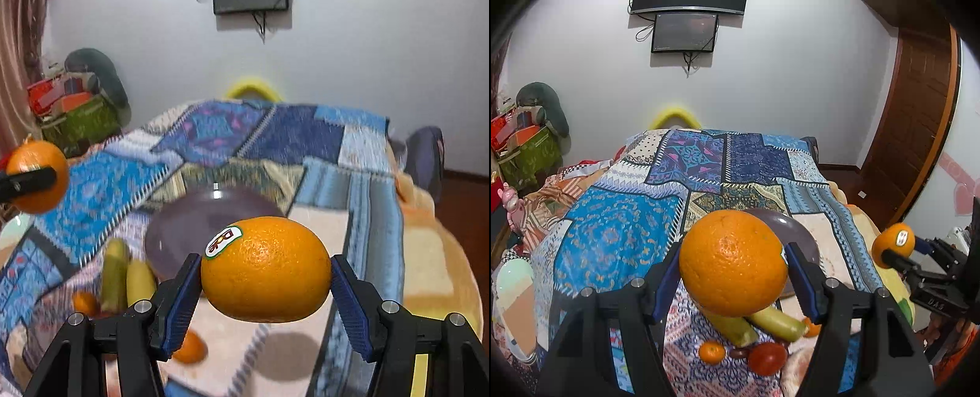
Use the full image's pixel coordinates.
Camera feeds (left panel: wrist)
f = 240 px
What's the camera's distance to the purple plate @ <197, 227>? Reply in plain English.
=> Roughly 34.9 cm from the viewpoint.
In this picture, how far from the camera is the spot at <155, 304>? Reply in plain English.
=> Maybe 7.9 cm.
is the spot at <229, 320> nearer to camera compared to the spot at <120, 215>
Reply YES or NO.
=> YES
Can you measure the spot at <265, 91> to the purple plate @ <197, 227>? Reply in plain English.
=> My estimate is 115.0 cm.
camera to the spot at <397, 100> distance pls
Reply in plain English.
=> Close to 112.5 cm.
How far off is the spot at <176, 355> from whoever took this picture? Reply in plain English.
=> It's 19.0 cm away.
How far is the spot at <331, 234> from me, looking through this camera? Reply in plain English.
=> I'd estimate 31.7 cm.
